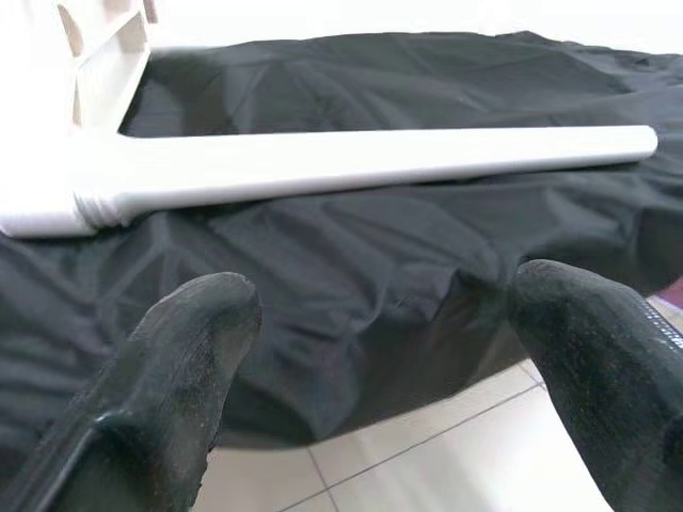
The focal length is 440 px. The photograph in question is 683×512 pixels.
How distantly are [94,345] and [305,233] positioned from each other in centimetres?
9.6

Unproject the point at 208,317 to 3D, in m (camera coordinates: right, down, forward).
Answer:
(-0.024, 0.011, 0.075)

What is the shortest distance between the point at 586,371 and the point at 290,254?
14.0 cm

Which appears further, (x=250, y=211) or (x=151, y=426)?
(x=250, y=211)

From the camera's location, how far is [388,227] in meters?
0.21

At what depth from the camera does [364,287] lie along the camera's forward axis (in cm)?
18.2

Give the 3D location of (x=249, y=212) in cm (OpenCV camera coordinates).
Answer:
(-4.8, -2.1, 21.3)

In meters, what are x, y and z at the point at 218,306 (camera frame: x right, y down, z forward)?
(-0.024, 0.009, 0.079)

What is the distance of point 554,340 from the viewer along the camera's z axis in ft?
0.27

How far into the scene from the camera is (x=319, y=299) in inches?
6.98

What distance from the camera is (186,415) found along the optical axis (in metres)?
0.07

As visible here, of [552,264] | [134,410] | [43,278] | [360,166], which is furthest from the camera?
[360,166]

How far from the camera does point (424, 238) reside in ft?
0.67

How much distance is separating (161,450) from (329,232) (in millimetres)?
147

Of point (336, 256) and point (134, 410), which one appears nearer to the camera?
point (134, 410)

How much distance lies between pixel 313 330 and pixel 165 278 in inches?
2.33

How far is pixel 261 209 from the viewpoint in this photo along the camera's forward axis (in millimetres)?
215

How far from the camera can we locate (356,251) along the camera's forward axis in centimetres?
19.4

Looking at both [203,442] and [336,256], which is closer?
[203,442]

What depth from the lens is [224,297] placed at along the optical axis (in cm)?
8.2

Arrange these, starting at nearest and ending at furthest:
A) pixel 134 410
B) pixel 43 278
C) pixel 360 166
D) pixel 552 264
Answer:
1. pixel 134 410
2. pixel 552 264
3. pixel 43 278
4. pixel 360 166

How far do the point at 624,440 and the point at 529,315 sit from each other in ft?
0.10

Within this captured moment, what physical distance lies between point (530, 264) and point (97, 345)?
136mm
